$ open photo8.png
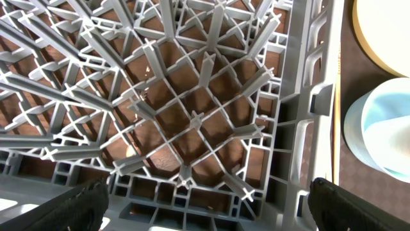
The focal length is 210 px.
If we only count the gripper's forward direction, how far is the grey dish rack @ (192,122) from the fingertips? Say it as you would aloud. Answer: Thirteen centimetres
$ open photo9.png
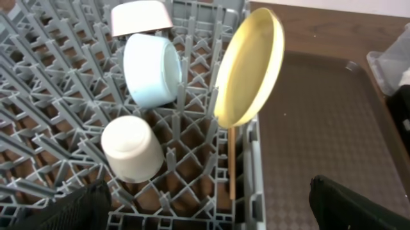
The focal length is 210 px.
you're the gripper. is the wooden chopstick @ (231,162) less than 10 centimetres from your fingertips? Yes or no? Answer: No
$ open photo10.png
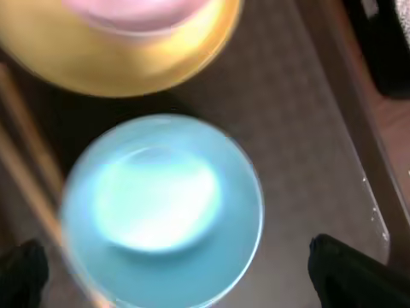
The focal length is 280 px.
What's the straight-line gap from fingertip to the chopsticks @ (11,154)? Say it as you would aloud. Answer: Sixteen centimetres
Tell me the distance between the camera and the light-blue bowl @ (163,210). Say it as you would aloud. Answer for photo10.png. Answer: Twenty-one centimetres
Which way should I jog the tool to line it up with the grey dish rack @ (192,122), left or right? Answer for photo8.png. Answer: Left
